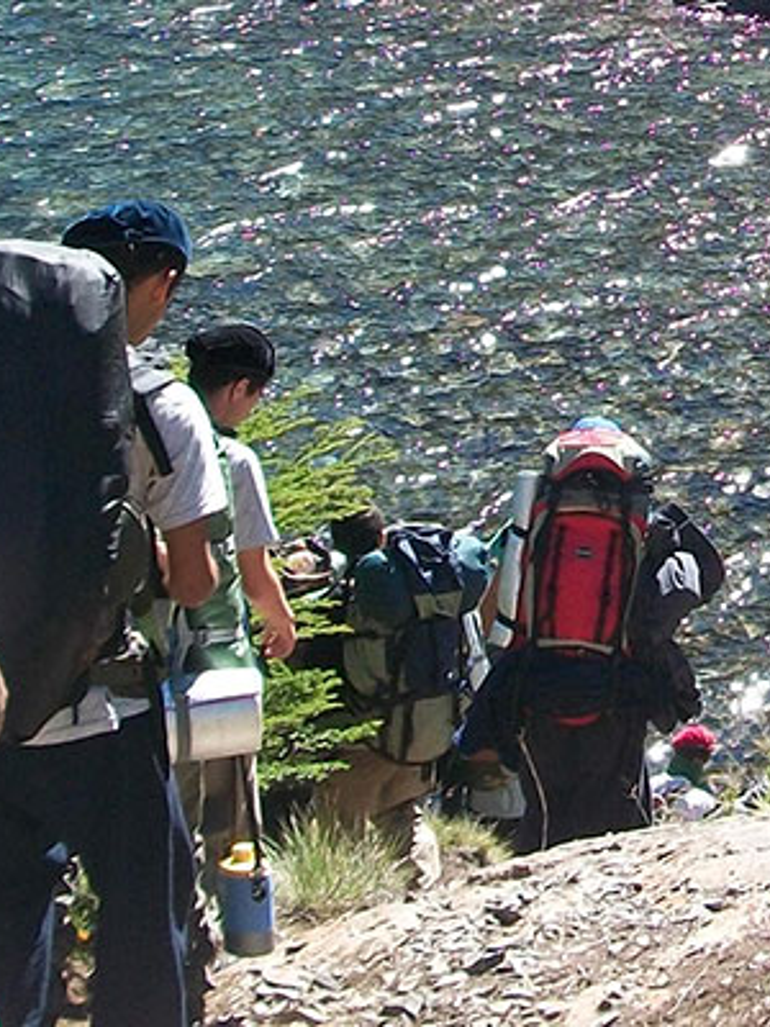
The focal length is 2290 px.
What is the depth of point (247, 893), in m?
4.762
